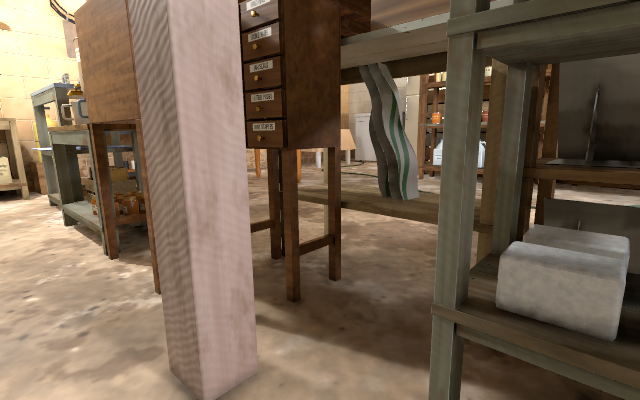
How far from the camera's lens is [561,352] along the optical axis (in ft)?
1.606

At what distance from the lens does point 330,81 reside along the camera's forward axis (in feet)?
3.700

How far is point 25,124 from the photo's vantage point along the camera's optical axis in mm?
3312

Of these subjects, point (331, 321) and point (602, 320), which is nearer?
point (602, 320)

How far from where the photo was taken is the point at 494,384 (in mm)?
757

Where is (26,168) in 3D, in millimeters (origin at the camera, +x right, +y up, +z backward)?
(-2877, 309, -3356)

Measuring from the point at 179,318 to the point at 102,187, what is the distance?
103.4cm

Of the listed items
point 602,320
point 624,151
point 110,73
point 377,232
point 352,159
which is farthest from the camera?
point 352,159

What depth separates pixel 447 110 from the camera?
0.549 meters

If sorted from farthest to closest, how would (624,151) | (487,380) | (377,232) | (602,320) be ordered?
(377,232), (624,151), (487,380), (602,320)

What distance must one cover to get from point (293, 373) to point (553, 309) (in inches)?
21.85

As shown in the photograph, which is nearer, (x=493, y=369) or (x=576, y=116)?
(x=493, y=369)

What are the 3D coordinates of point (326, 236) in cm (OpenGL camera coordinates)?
(2.3, -13.1, -122.6)

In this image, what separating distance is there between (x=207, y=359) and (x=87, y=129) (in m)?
1.267

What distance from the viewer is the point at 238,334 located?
2.444 feet

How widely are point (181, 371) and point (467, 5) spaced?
2.909 ft

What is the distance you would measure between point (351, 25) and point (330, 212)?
5333mm

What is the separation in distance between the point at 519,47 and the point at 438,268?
1.367 feet

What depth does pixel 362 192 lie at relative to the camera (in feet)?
4.722

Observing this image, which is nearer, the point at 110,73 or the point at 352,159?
the point at 110,73

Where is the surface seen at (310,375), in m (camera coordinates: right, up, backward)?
(-0.022, -0.407, -0.793)

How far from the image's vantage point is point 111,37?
1129 millimetres

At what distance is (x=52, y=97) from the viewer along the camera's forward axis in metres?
2.128
